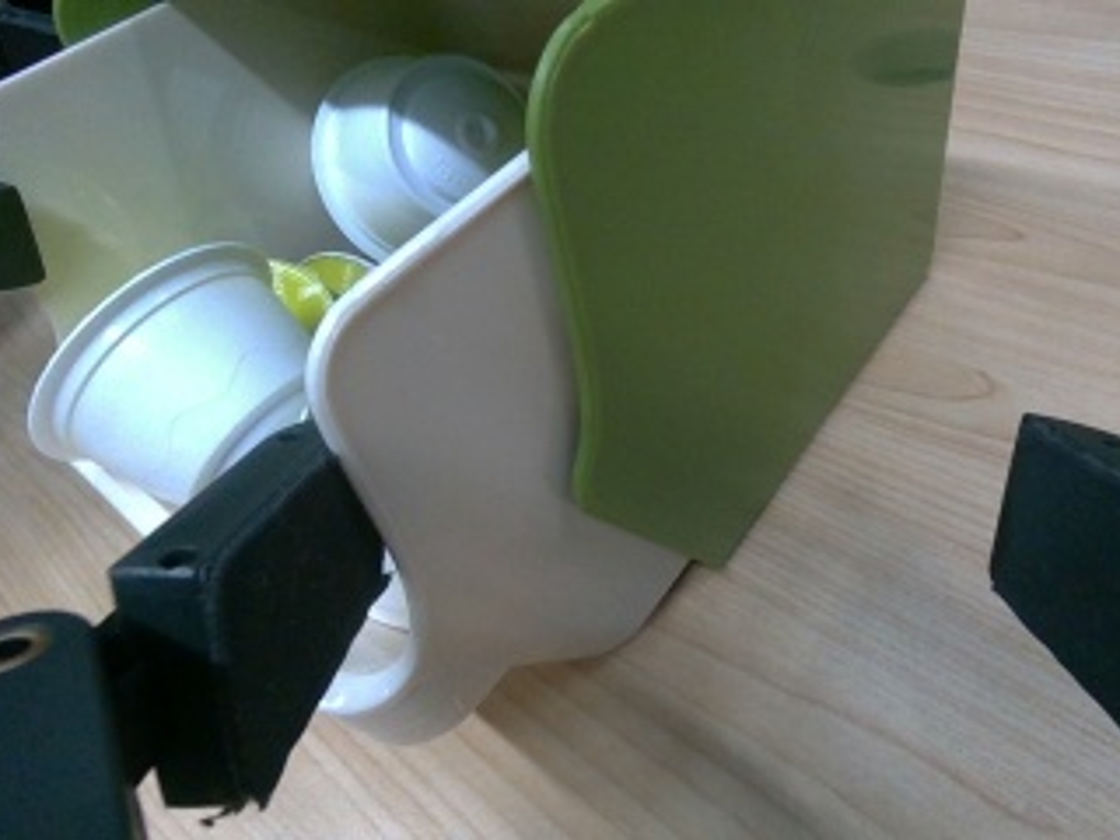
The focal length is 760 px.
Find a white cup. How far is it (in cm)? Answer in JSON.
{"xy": [173, 379], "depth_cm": 15.1}
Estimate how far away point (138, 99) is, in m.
0.167
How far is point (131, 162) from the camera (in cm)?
17.1
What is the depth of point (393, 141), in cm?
18.1
